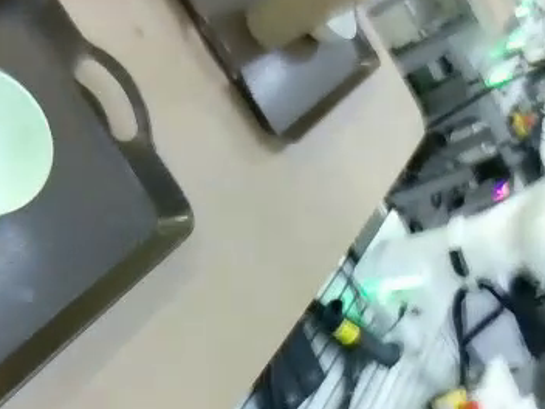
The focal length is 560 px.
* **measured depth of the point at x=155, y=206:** 505 mm
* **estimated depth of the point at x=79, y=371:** 405 mm
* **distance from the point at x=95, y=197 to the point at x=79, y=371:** 146 mm
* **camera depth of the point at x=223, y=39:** 653 mm
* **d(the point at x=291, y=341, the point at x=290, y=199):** 235 mm
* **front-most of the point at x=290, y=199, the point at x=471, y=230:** The point at x=290, y=199
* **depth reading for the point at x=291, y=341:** 790 mm
